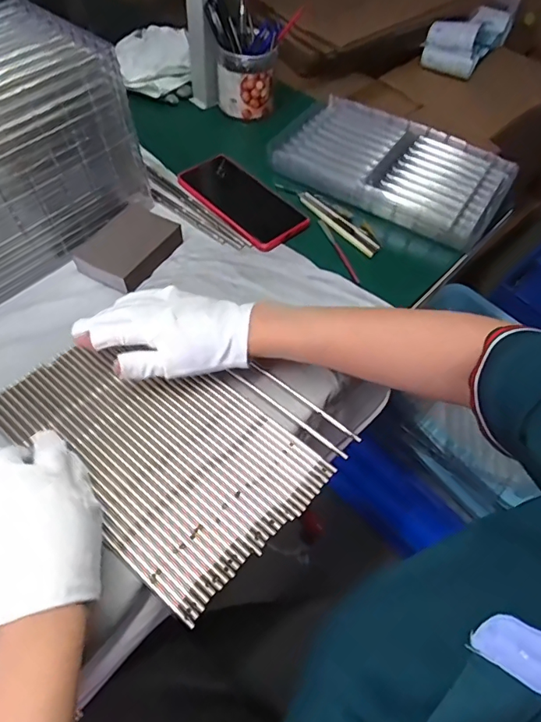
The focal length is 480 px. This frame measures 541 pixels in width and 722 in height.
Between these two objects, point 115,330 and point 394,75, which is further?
point 394,75

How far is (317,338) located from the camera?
0.403 metres

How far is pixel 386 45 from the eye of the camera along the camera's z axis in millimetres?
1055

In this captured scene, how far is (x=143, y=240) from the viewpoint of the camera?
534 mm

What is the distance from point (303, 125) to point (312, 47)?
1.426 feet

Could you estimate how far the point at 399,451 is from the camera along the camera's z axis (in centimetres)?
83.1

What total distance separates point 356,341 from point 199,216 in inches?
10.83

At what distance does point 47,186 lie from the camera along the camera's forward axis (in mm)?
450

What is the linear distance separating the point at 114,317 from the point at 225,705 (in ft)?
1.109

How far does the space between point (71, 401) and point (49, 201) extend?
0.640 feet

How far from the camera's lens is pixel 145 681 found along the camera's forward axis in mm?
375

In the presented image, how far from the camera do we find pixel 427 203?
1.888ft

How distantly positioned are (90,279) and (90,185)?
94 mm

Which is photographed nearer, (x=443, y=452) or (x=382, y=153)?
(x=382, y=153)

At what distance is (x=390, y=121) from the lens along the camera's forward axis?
0.659 metres

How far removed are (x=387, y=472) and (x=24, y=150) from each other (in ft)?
2.529

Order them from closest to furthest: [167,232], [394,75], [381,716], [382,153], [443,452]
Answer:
[381,716], [167,232], [382,153], [443,452], [394,75]

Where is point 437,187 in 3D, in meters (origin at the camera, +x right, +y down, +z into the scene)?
(0.204, -0.212, 0.588)

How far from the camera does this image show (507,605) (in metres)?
0.217

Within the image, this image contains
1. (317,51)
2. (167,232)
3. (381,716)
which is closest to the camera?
(381,716)

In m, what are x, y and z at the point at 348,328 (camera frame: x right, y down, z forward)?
(0.064, -0.026, 0.394)

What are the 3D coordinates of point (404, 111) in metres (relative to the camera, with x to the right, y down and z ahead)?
(0.284, -0.531, 1.025)
